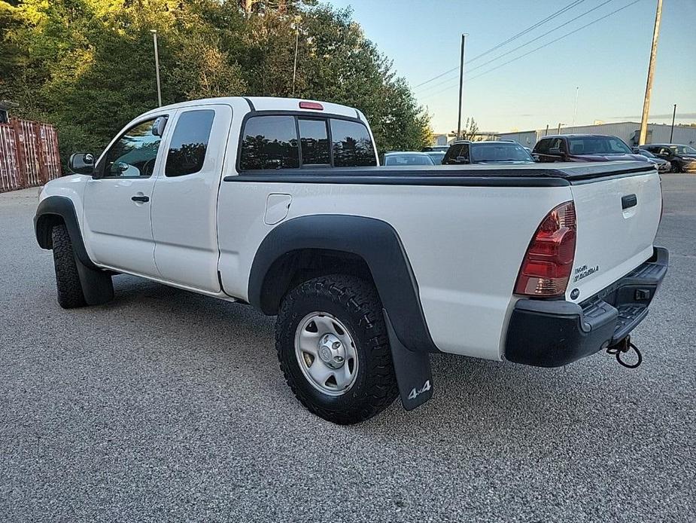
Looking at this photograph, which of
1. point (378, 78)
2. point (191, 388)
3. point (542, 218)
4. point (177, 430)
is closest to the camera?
point (542, 218)

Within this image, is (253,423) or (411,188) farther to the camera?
(253,423)

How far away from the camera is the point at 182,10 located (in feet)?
125

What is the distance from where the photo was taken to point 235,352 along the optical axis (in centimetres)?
406

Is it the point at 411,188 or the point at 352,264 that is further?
the point at 352,264

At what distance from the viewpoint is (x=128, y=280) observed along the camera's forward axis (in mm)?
6406

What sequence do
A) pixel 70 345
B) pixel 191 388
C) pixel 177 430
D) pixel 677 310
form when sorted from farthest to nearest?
pixel 677 310
pixel 70 345
pixel 191 388
pixel 177 430

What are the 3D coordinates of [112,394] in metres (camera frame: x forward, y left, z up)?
(3.33, 1.47, -0.83)

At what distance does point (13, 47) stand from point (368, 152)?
37863 mm

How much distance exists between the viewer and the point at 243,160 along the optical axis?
141 inches

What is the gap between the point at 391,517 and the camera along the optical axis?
86.9 inches

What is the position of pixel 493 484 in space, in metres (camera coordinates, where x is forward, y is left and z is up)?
(2.41, -0.66, -1.01)

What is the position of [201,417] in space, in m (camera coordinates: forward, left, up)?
(3.04, 0.84, -0.89)

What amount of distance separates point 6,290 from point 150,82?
3171cm

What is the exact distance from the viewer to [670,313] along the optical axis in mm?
4941

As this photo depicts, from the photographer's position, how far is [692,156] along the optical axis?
28.7 metres

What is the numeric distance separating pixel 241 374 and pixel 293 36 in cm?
3419

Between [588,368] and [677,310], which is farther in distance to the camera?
[677,310]

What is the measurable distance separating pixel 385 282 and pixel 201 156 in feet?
5.83

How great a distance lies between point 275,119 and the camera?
3.82 metres

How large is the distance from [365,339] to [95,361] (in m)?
2.28

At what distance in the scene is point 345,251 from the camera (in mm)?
2727

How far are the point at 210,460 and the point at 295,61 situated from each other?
3353cm
